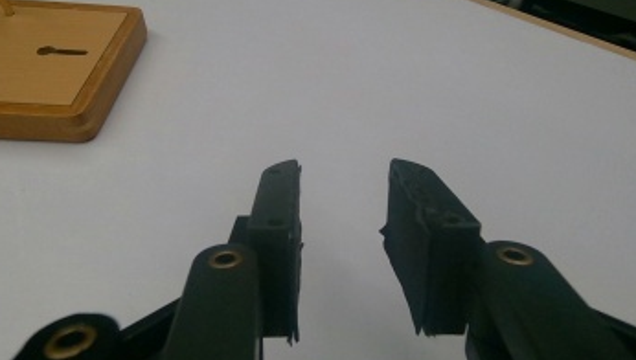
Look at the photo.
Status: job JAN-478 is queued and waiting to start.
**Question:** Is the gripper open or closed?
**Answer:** The gripper is open.

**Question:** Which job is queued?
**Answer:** JAN-478

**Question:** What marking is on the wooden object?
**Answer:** A dark, keyhole-like elongated shape

**Question:** Between pixel (456, 225) and the board @ (21, 68), which is nearer the lens?
**Answer:** Pixel (456, 225), it seems.

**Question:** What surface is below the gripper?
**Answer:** It is a plain, pale white or grey surface.

**Question:** Which is the more distant of pixel (136, 32) and pixel (524, 204)?
**Answer:** It's pixel (136, 32).

